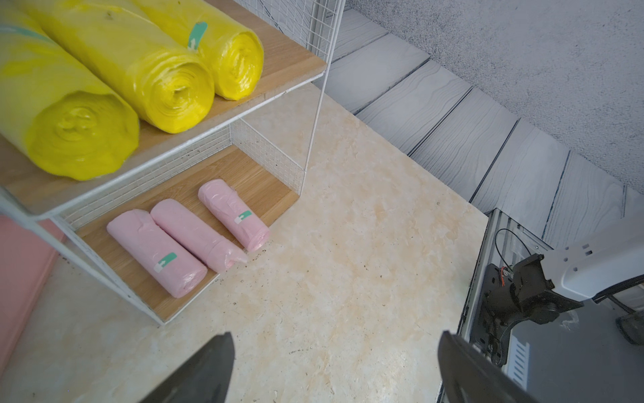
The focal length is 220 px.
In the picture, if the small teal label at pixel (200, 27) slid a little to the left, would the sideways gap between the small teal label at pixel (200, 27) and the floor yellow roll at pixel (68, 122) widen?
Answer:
No
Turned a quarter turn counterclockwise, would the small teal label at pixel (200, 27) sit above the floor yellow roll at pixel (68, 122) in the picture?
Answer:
Yes
